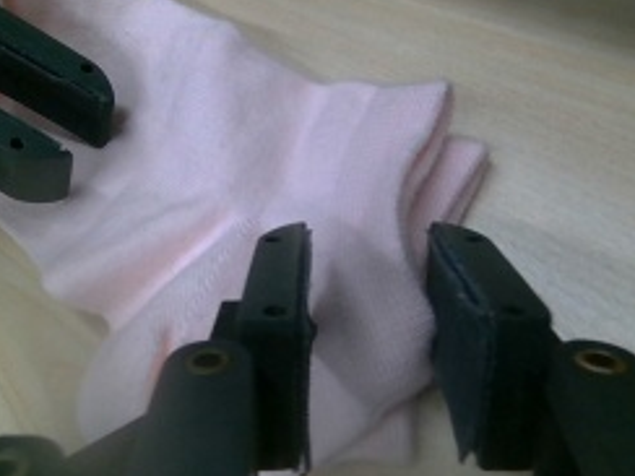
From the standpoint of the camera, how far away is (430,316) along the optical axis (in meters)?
0.089

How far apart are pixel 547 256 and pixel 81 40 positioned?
0.465ft

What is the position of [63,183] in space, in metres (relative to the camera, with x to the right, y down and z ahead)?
(-0.062, -0.013, 0.139)

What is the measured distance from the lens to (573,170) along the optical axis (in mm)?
112

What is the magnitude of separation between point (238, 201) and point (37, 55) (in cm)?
7.3

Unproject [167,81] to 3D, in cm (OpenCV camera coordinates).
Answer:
(-3.9, -4.1, 14.7)

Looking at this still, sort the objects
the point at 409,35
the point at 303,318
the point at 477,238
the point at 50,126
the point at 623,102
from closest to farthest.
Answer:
the point at 303,318 → the point at 477,238 → the point at 623,102 → the point at 409,35 → the point at 50,126

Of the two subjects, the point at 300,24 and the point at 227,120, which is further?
the point at 300,24

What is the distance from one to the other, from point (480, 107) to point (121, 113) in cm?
9.6

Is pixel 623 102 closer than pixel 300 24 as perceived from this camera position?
Yes

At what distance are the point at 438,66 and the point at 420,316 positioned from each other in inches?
2.72

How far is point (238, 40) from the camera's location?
0.142 m

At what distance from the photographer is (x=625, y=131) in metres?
0.111

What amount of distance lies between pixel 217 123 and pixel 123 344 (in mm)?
52

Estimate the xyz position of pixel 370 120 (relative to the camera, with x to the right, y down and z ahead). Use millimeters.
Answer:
(11, -23, 113)

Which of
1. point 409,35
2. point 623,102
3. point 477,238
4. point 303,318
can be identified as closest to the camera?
point 303,318

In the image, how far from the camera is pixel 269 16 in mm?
159

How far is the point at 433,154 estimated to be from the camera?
10.5cm

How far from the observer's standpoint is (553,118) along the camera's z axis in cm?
11.7

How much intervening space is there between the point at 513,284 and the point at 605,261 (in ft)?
0.133

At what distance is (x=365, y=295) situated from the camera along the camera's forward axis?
3.70 inches

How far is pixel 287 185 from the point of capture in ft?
0.383
